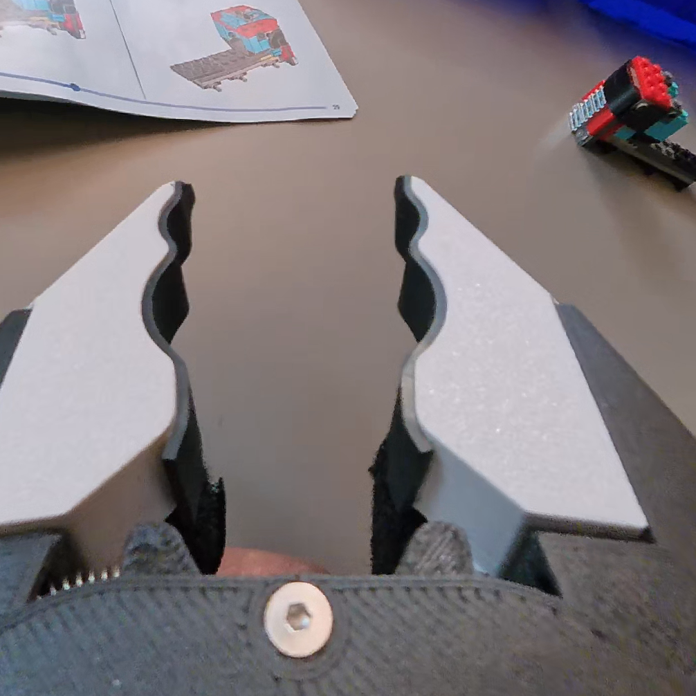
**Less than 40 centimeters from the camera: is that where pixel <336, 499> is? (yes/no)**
yes

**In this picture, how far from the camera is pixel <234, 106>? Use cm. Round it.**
21 centimeters from the camera.

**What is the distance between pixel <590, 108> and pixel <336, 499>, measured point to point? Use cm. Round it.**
27 centimeters

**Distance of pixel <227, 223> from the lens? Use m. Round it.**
Somewhere near 0.19 meters.

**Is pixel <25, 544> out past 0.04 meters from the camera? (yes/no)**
yes

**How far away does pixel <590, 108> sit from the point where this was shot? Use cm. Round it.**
I'd estimate 31 centimeters.

